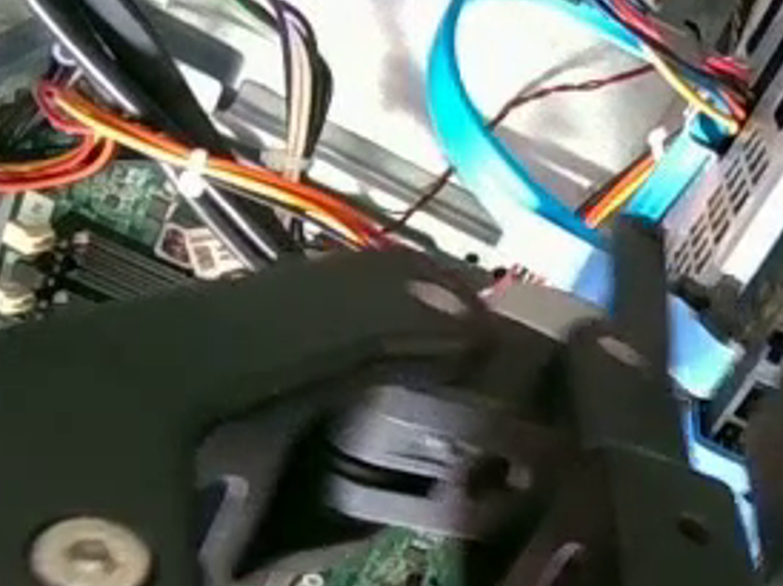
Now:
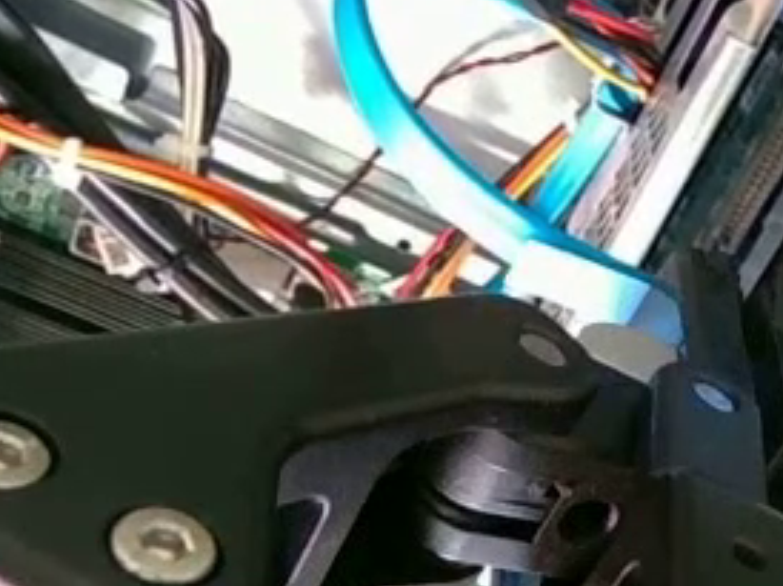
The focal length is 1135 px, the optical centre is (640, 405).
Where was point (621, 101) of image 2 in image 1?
[710, 133]
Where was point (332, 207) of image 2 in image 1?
[406, 220]
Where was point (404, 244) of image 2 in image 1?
[471, 258]
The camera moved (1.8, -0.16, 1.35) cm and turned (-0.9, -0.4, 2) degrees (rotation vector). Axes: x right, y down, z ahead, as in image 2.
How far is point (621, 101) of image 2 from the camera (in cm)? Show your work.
Match in image 1: (710, 133)
Lens distortion: small
Without the rotation = (710, 133) rotated by (0.9, 0.4, -2) degrees = (708, 112)
Shift in x = 708 - 621 = 87 px
Pixels from centre = 708 - 640 = 68 px
Depth = (focal length × move right - pixels from centre × move ahead) / shift = (1135 × 1.8 - 68 × 1.35) / 87 = (2043 - 91.8) / 87 = 1951.2 / 87 = 22.4 cm
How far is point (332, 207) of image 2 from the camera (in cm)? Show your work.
Match in image 1: (406, 220)
Lens distortion: small
Without the rotation = (406, 220) rotated by (0.9, 0.4, -2) degrees = (407, 210)
Shift in x = 407 - 332 = 75 px
Pixels from centre = 407 - 640 = -233 px
Depth = (focal length × move right - pixels from centre × move ahead) / shift = (1135 × 1.8 - (-233) × 1.35) / 75 = (2043 - (-314.55)) / 75 = 2357.55 / 75 = 31.4 cm
